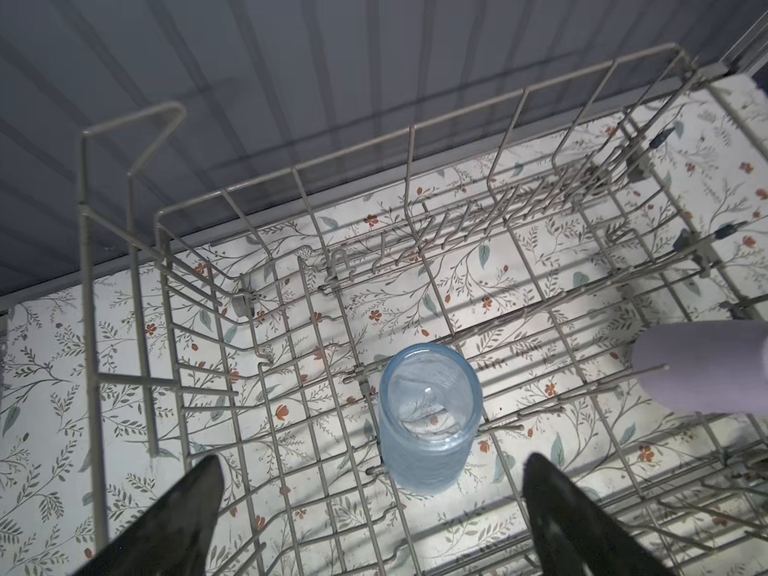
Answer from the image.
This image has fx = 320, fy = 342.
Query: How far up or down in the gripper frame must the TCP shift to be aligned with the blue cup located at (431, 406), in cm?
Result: The up/down move of the end effector in its own frame that lines it up with the blue cup located at (431, 406) is 6.4 cm down.
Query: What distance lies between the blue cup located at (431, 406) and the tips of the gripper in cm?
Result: Roughly 11.2 cm.
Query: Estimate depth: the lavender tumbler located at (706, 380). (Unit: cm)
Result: Somewhere near 25.7 cm.
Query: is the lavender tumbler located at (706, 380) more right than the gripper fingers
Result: yes
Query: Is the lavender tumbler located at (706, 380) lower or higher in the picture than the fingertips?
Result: The lavender tumbler located at (706, 380) is higher in the picture.
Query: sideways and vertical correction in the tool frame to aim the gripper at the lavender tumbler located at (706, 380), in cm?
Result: Move the gripper 26.7 cm right and 9.0 cm down.
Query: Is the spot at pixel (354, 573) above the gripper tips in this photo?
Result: No.
